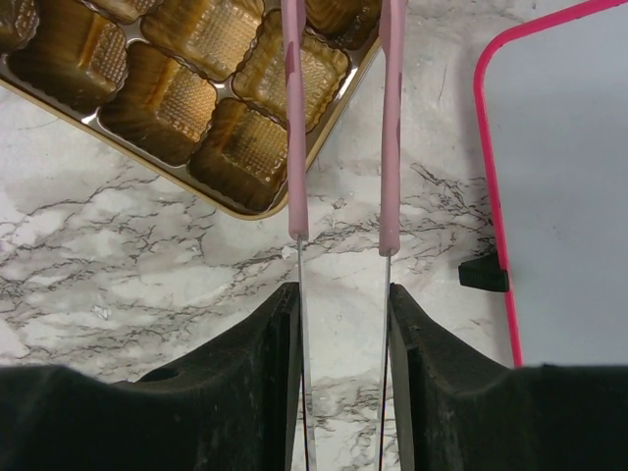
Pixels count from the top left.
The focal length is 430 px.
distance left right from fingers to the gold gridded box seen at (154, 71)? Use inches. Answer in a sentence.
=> The horizontal offset in the image from the tool tip to the gold gridded box is 3.9 in left.
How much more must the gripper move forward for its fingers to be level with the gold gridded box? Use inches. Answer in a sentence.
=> In the pointing direction, the distance still to close between the jaws and the gold gridded box is 4.7 in.
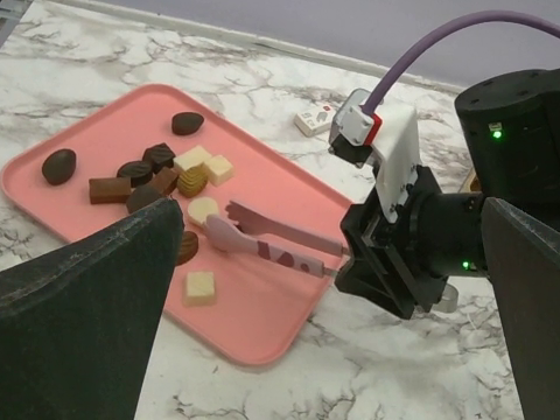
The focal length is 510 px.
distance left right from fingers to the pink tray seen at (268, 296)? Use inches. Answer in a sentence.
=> The horizontal offset in the image from the tool tip to the pink tray is 2.8 in left.
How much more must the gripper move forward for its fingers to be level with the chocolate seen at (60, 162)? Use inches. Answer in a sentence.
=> In the pointing direction, the distance still to close between the jaws and the chocolate seen at (60, 162) is 8.2 in.
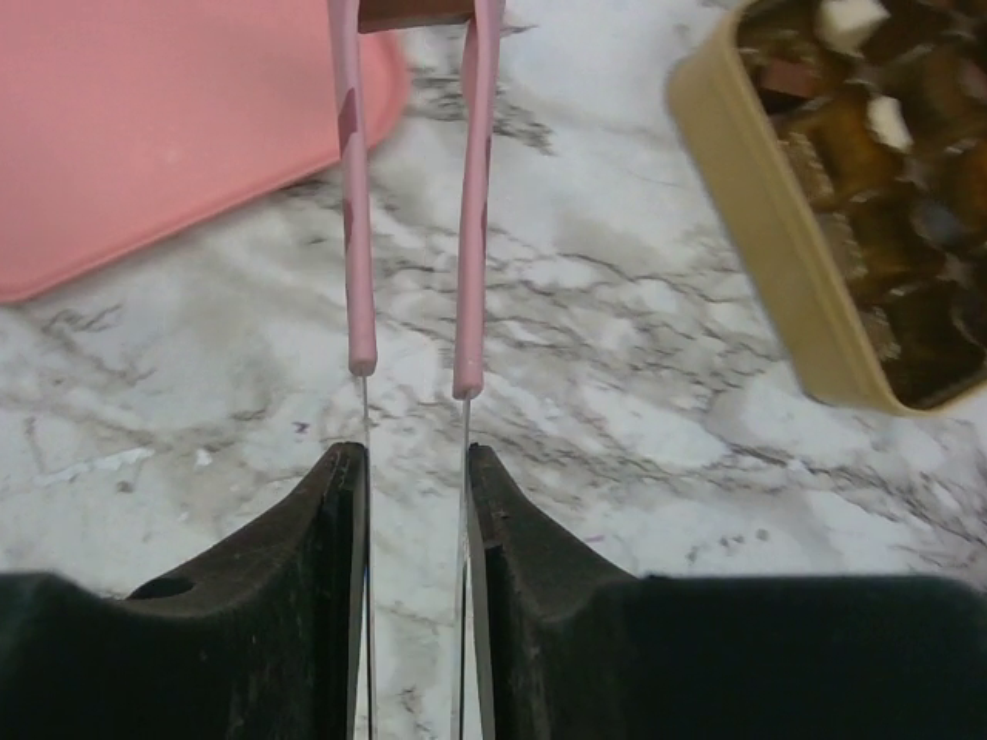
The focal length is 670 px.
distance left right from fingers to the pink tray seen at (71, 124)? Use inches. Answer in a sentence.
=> The horizontal offset in the image from the tool tip to the pink tray seen at (71, 124) is 6.1 in left.
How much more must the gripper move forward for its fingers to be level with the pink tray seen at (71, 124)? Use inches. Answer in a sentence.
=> In the pointing direction, the distance still to close between the jaws and the pink tray seen at (71, 124) is 7.4 in.
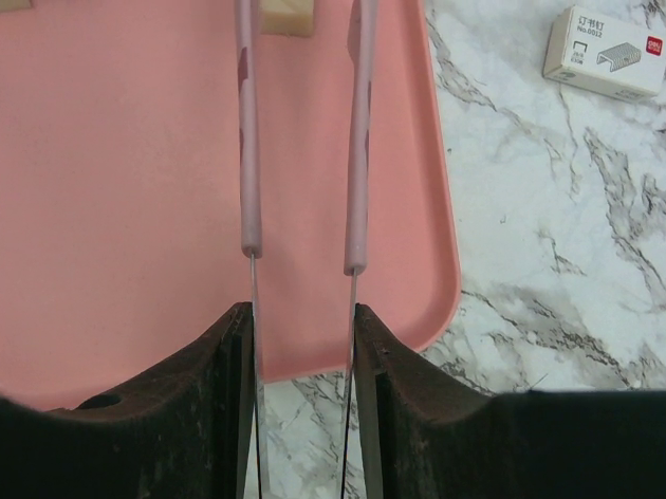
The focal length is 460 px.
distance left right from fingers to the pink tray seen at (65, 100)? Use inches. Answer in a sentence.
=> The horizontal offset in the image from the tool tip to the pink tray is 4.1 in left.
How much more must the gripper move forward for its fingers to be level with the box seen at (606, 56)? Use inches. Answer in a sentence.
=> In the pointing direction, the distance still to close between the jaws and the box seen at (606, 56) is 5.2 in.
